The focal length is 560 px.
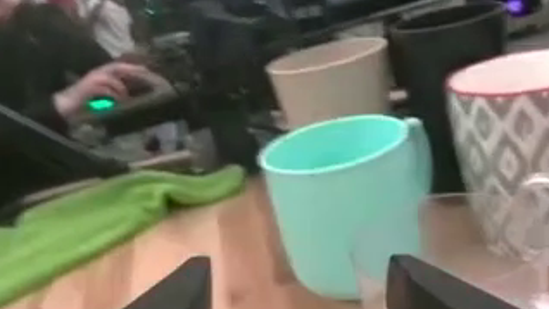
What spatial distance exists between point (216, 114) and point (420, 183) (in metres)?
0.392

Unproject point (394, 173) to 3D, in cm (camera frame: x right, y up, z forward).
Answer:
(6.8, -1.1, 32.6)

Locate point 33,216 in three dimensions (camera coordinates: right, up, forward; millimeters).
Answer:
(-297, -77, 674)

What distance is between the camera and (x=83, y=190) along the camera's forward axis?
72.5 centimetres

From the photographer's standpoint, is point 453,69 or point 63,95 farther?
point 63,95

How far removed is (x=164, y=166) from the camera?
0.752 metres

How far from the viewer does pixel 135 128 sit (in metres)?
1.072

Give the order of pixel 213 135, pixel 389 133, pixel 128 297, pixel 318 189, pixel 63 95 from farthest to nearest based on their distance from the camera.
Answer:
1. pixel 63 95
2. pixel 213 135
3. pixel 128 297
4. pixel 389 133
5. pixel 318 189

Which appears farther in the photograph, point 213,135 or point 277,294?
point 213,135

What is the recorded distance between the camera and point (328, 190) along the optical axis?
32.1cm

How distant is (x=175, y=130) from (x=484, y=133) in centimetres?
80.8

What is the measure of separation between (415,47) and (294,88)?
8.5 cm

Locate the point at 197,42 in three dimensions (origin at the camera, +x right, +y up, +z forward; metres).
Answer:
(-0.073, 0.105, 0.531)

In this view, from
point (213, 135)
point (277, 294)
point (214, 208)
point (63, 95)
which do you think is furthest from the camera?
point (63, 95)

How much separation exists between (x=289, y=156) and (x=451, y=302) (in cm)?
30.1

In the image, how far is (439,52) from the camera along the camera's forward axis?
0.376 m

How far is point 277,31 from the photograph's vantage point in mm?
525

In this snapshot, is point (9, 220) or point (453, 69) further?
point (9, 220)

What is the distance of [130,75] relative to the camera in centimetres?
106.0

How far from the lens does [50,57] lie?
125.1 cm

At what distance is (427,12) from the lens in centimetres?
43.6

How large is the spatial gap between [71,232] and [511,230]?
0.481 meters

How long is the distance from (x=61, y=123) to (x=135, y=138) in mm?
152
